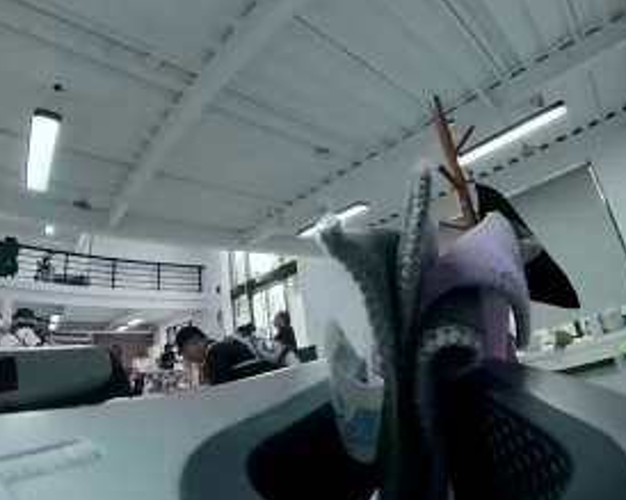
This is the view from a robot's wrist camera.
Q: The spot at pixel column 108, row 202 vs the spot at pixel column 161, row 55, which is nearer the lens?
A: spot at pixel column 161, row 55
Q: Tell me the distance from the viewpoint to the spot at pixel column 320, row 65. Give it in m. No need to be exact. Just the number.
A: 2.2
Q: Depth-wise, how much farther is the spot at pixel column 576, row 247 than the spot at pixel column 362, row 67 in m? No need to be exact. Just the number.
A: 1.2
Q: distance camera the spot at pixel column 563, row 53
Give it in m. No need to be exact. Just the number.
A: 1.9
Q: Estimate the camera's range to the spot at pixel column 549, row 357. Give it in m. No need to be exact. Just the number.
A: 3.5
